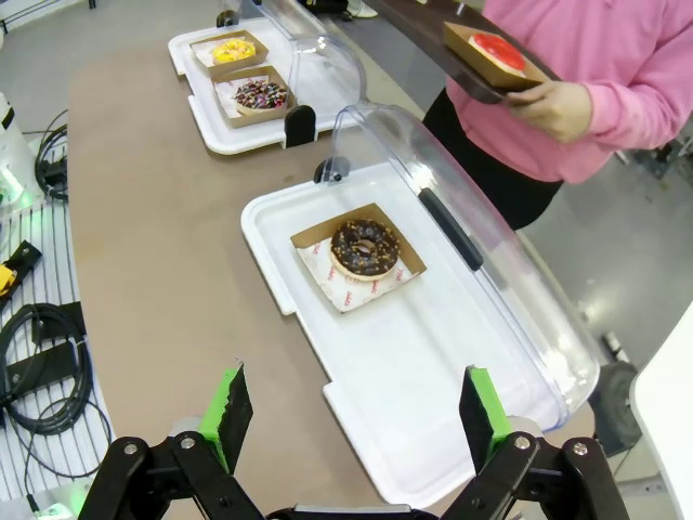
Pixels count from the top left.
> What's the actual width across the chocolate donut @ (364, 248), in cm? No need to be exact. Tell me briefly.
roughly 9cm
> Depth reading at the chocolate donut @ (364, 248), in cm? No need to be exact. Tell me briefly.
Maybe 53cm.
